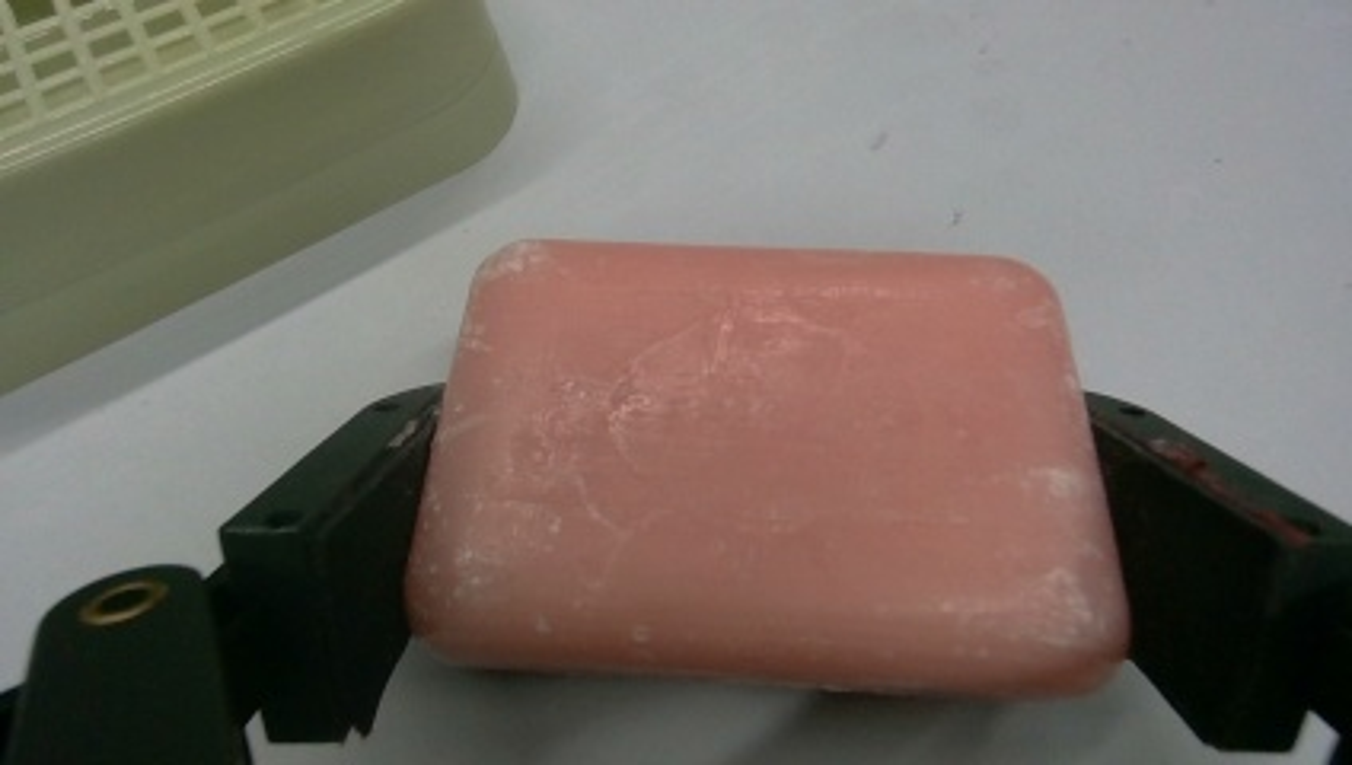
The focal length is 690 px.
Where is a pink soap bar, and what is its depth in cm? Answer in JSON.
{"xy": [766, 489], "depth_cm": 6.9}
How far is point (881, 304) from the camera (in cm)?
7.8
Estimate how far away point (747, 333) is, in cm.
7.7
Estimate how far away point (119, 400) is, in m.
0.11
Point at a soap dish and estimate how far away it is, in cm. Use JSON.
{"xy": [221, 122], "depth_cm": 10.2}
